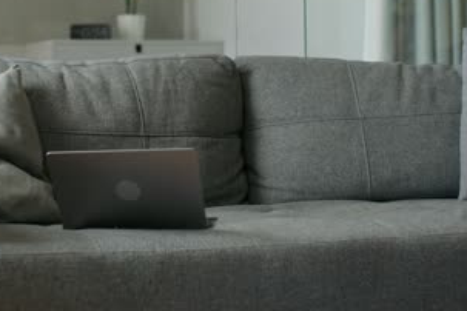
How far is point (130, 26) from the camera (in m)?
5.547
